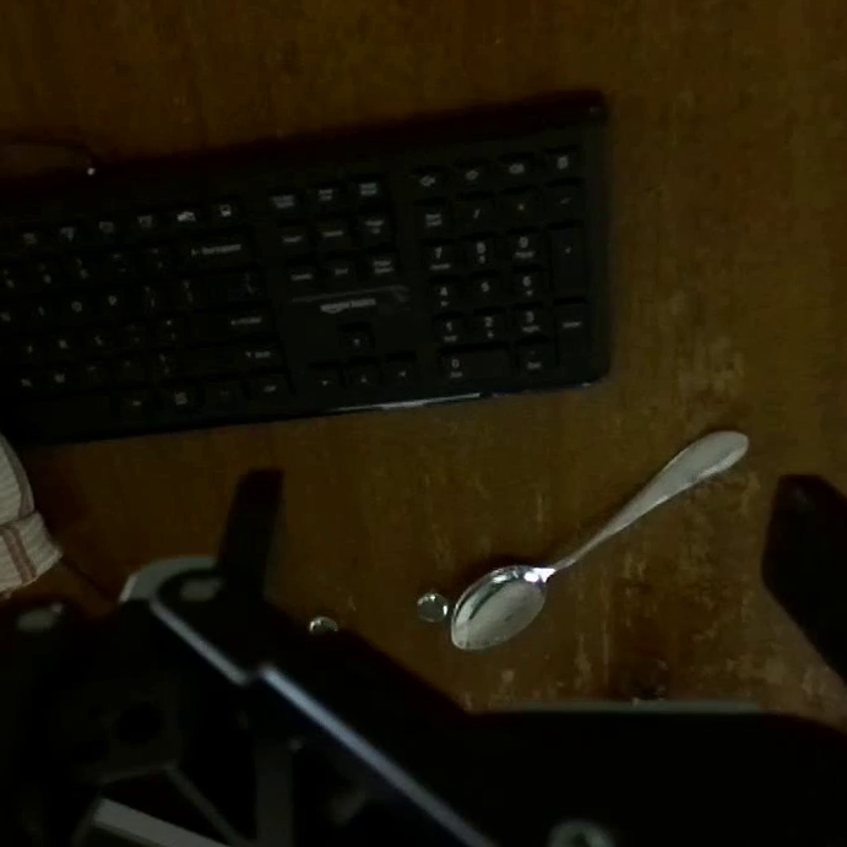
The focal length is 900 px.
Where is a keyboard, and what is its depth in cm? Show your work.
Position in the image: (337, 272)
Endpoints: (270, 144), (312, 414)
Span in pixels = √((312 − 270)² + (414 − 144)²) = 273 px
True span ≈ 13.4 cm
Distance = focal length × true span / span in pixels = 900 × 13.4 / 273 = 44.2 cm
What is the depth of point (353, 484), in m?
0.496
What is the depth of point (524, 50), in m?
0.383
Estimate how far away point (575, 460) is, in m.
0.475
